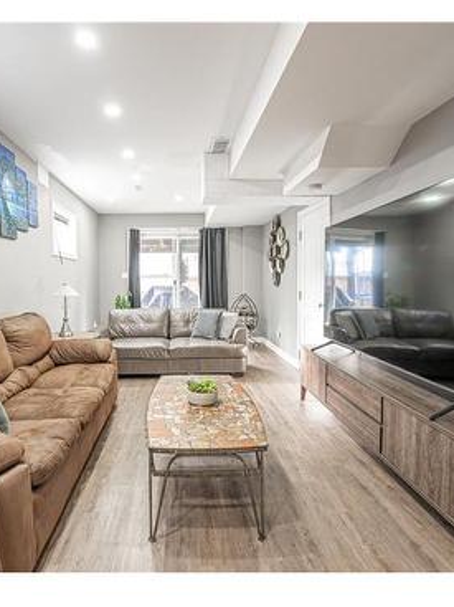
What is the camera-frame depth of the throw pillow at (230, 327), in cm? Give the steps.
Opposite edges: (231, 311), (226, 340)
Physical size parallel to the image plane ≈ 39.4 cm
Apparent size = sqrt((231 - 226)^2 + (340 - 311)^2) = 29 px
Focal length ≈ 350 px
Distance = focal length * physical size / apparent size = 350 * 39.4 / 29 = 475.5 cm
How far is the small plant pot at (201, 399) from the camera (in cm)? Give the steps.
Opposite edges: (187, 399), (218, 399)
Physical size parallel to the image plane ≈ 18.7 cm
Apparent size = 218 - 187 = 31 px
Distance = focal length * physical size / apparent size = 350 * 18.7 / 31 = 211.1 cm
